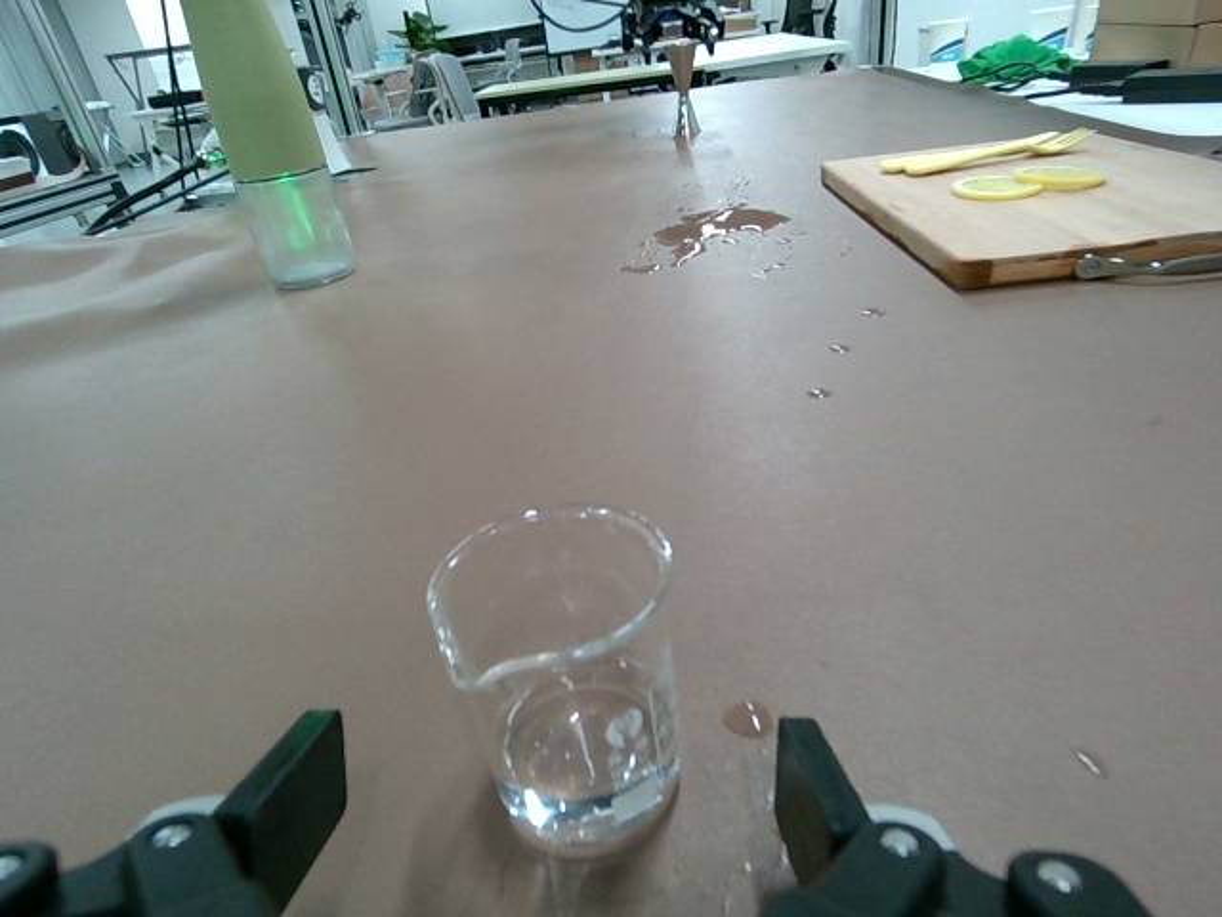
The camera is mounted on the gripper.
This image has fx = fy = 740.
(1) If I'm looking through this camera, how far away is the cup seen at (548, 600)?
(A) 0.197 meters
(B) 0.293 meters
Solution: A
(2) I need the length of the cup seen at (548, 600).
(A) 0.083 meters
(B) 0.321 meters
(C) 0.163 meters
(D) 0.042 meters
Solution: A
